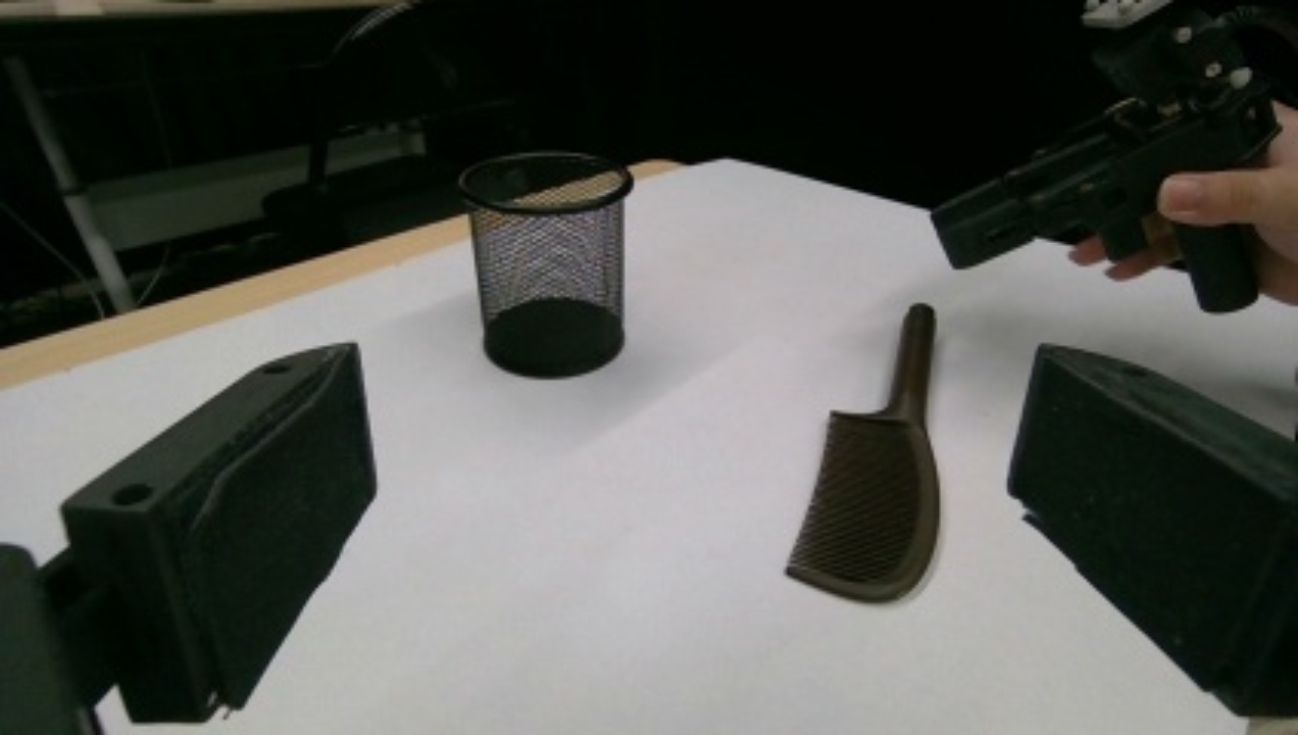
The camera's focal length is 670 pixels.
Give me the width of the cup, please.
Best guess: 0.076 metres.
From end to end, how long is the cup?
I'd guess 0.126 metres.
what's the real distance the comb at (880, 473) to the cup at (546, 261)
The distance is about 0.185 metres.
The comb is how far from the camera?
Maybe 0.296 metres.
